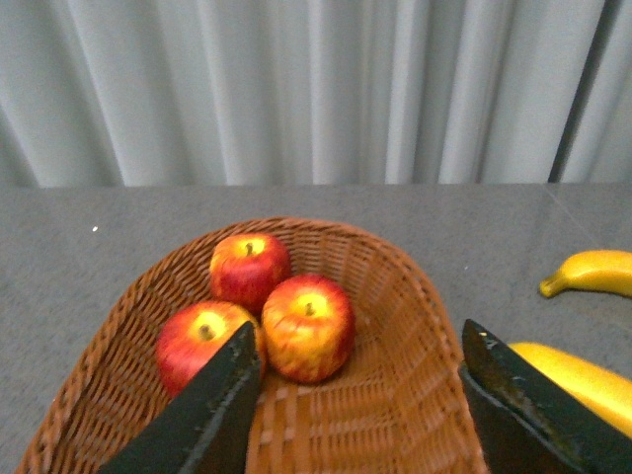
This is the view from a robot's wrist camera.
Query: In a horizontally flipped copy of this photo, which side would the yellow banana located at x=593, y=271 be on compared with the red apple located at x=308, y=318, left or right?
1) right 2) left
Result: 2)
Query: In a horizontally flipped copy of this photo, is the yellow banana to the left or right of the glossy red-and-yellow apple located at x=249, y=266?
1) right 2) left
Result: 2)
